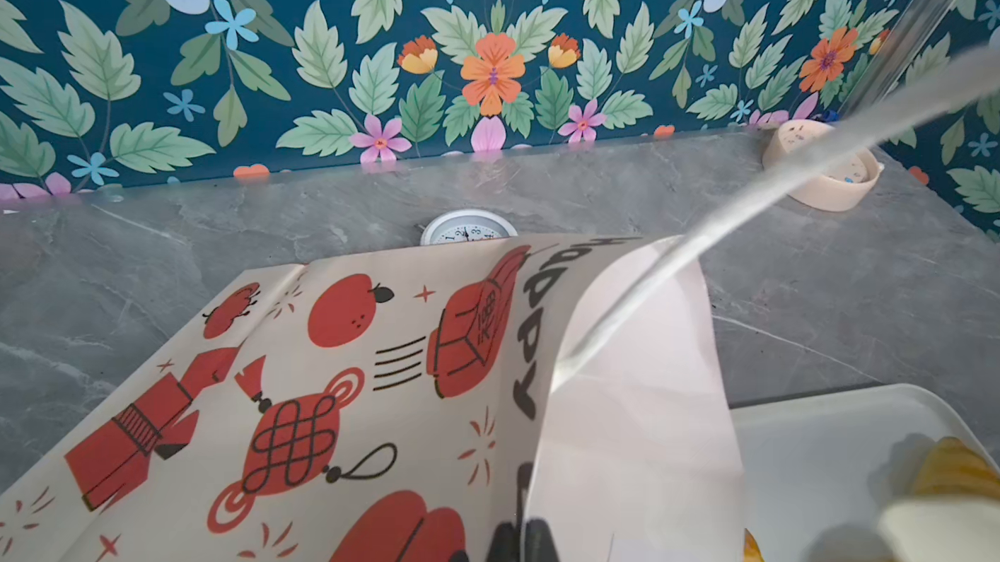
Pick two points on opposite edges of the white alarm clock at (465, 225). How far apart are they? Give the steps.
Real size ≈ 6.9 cm
Opposite edges: (424, 229), (508, 221)
Size in pixels = √((508 - 424)² + (229 - 221)²) = 84 px
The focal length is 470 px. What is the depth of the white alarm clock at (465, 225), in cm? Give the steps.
Distance from the camera = focal length · real size / size in pixels = 470 · 6.9 / 84 = 38.6 cm
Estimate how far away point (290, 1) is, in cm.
39.7
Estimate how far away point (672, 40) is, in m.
0.55
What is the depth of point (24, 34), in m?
0.35
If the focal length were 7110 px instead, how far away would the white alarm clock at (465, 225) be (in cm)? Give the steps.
Distance from the camera = focal length · real size / size in pixels = 7110 · 6.9 / 84 = 584.0 cm
